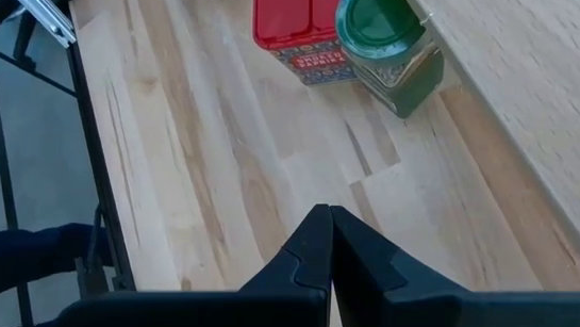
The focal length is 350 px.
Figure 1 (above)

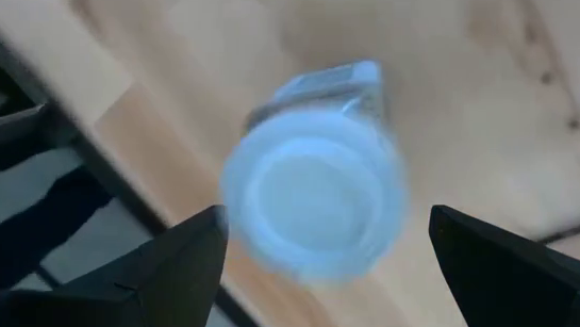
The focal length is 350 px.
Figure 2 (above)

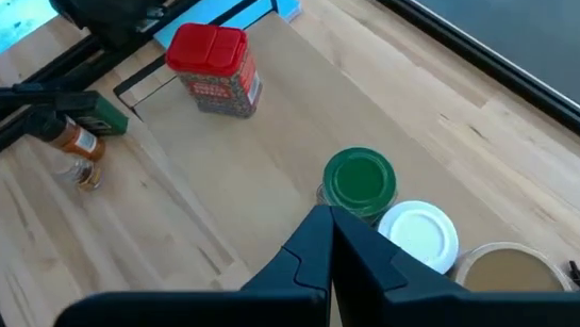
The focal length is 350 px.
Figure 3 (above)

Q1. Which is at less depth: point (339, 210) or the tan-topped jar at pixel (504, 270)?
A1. point (339, 210)

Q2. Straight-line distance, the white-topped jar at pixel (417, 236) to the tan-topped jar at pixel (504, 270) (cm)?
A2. 4.7

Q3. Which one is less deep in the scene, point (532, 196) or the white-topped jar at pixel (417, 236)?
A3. white-topped jar at pixel (417, 236)

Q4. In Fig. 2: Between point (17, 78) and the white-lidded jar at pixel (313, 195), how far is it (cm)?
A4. 21.2

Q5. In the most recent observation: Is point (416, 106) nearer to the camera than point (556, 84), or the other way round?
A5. point (416, 106)

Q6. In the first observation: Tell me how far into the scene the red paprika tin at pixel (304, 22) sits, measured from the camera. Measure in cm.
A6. 20.0

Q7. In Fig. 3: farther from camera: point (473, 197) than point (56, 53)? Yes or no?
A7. no

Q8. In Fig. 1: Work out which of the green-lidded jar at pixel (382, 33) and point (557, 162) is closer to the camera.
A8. point (557, 162)

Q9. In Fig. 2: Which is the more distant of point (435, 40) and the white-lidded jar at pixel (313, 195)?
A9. point (435, 40)

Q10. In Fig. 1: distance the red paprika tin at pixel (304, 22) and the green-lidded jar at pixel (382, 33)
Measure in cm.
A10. 6.0

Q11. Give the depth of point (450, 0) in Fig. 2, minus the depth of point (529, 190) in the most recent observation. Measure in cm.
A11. -28.7

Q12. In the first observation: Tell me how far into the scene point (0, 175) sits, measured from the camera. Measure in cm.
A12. 165.4

